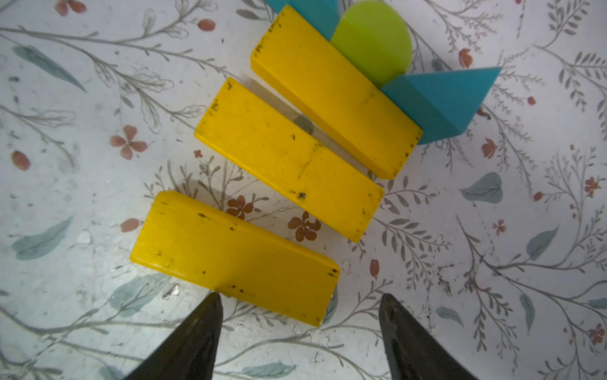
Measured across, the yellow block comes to 2.9 centimetres.
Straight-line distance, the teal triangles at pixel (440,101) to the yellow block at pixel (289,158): 7.4 centimetres.
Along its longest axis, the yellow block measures 9.0 centimetres.
